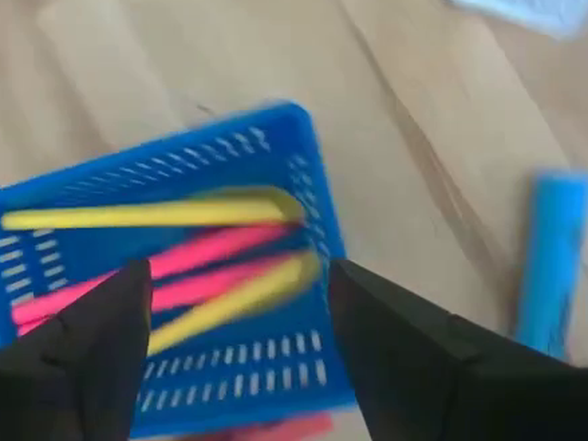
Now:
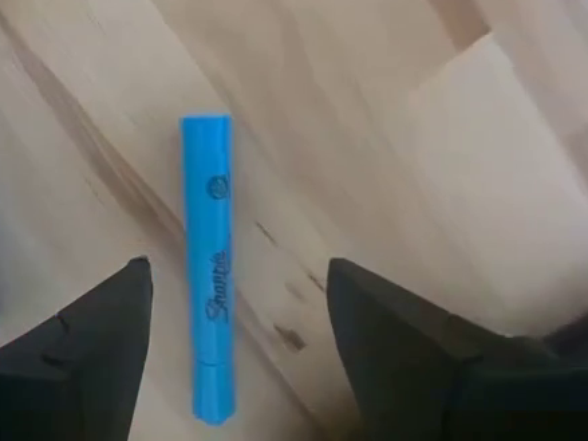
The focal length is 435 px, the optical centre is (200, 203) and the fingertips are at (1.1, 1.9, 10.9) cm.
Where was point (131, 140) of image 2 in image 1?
[477, 184]
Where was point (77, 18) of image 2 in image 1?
[448, 84]
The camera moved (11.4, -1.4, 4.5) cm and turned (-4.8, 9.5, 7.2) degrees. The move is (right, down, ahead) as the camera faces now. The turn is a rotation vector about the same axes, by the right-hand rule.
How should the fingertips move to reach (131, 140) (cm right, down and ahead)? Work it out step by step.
Match in image 1: (477, 184)
Lens distortion: small
With the camera's turn undone = (477, 184) rotated by (4.8, -9.5, -7.2) degrees = (381, 123)
Shift in x = 381 - 131 = 250 px
Pixels from centre = 381 - 200 = 181 px
Depth = (focal length * move right - pixels from centre * move ahead) / shift = (435 * 11.4 - 181 * 4.5) / 250 = (4959 - 814.5) / 250 = 4144.5 / 250 = 16.6 cm
Right of the camera = (x - centre x) * depth / focal length = (131 - 200) * 16.6 / 435 = -2.6 cm
Down from the camera = (y - centre y) * depth / focal length = (140 - 203) * 16.6 / 435 = -2.4 cm
Offset = (right, down, depth) - fingertips = (-2.6, -2.4, 16.6) - (1.1, 1.9, 10.9) = (-3.7, -4.3, 5.7) cm
Between the fingers? no
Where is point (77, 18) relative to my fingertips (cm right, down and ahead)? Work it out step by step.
Match in image 1: (448, 84)
Lens distortion: small
With the camera's turn undone = (448, 84) rotated by (4.8, -9.5, -7.2) degrees = (348, 29)
Shift in x = 348 - 77 = 271 px
Pixels from centre = 348 - 200 = 148 px
Depth = (focal length * move right - pixels from centre * move ahead) / shift = (435 * 11.4 - 148 * 4.5) / 271 = (4959 - 666) / 271 = 4293 / 271 = 15.8 cm
Right of the camera = (x - centre x) * depth / focal length = (77 - 200) * 15.8 / 435 = -4.5 cm
Down from the camera = (y - centre y) * depth / focal length = (18 - 203) * 15.8 / 435 = -6.7 cm
Offset = (right, down, depth) - fingertips = (-4.5, -6.7, 15.8) - (1.1, 1.9, 10.9) = (-5.6, -8.6, 4.9) cm
Between the fingers? no
